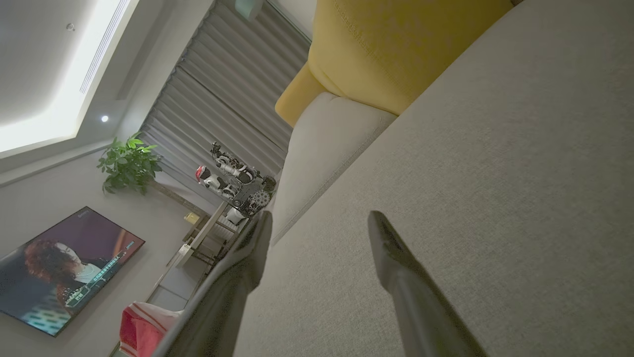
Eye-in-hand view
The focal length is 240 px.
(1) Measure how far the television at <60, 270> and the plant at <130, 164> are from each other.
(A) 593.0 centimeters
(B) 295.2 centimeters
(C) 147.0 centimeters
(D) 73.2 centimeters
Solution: C
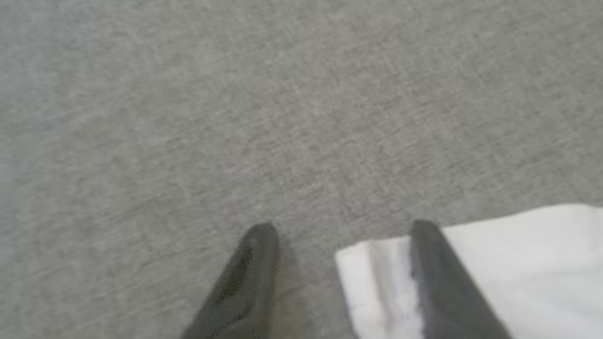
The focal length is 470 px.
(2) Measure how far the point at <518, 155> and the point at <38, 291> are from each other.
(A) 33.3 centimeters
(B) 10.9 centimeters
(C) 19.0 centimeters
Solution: B
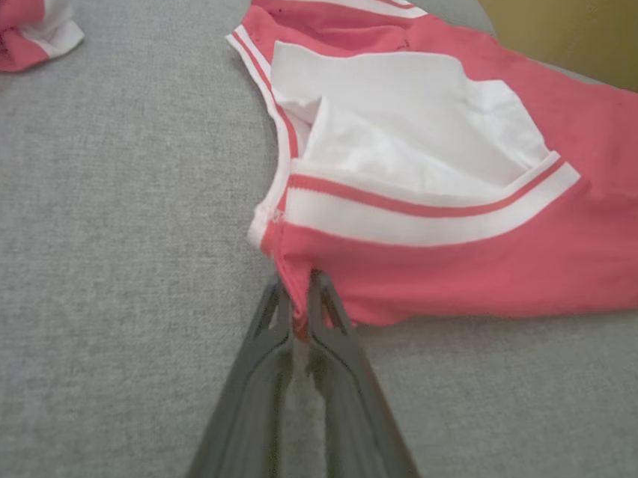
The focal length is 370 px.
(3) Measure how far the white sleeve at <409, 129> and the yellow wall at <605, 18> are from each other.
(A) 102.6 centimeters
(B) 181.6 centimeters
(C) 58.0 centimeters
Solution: C
